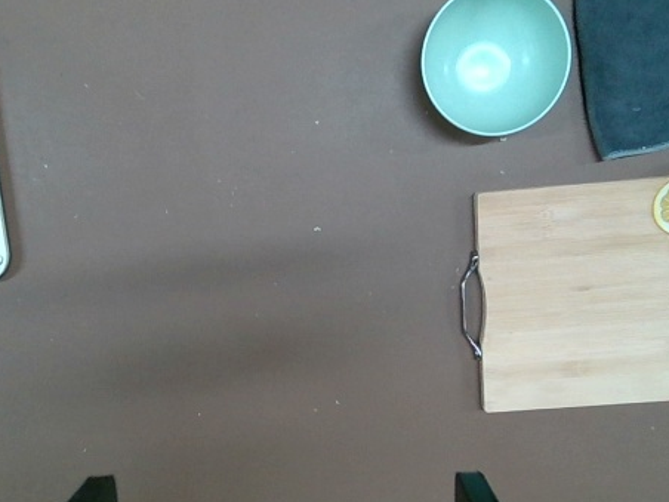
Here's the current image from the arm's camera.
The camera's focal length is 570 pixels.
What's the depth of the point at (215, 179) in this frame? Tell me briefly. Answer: It's roughly 59.2 centimetres from the lens.
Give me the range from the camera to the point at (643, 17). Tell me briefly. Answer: I'd estimate 55.8 centimetres.
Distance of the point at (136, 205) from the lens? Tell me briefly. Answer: 59.8 centimetres.
